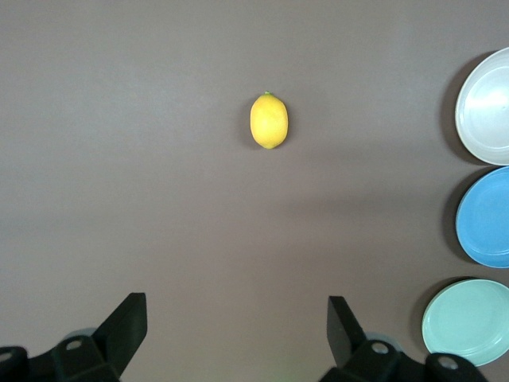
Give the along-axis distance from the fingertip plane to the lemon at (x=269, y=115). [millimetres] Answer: About 340 mm, forward only.
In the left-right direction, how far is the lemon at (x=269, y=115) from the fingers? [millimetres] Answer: About 29 mm to the right, I think.
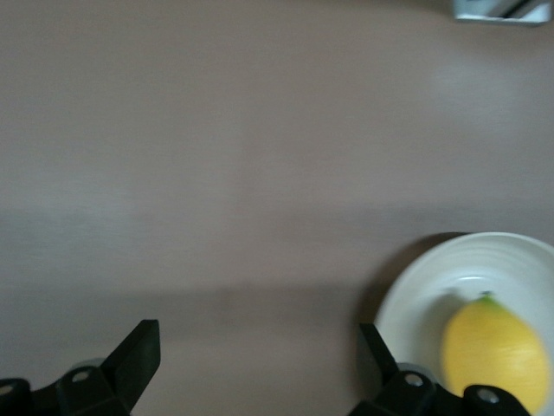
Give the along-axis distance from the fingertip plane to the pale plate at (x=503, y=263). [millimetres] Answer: About 113 mm, forward only.
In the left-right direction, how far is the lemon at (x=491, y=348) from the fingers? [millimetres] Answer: About 160 mm to the right, I think.
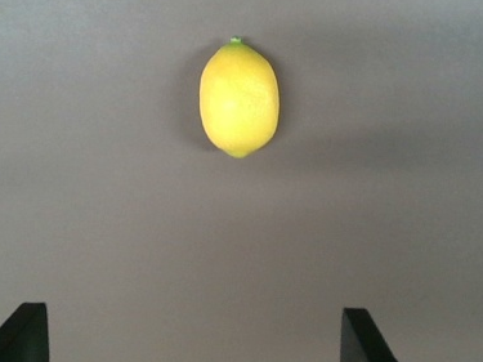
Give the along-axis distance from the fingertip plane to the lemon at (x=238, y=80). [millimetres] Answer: About 217 mm, forward only.
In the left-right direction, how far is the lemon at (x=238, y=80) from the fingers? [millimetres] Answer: About 19 mm to the right, I think.
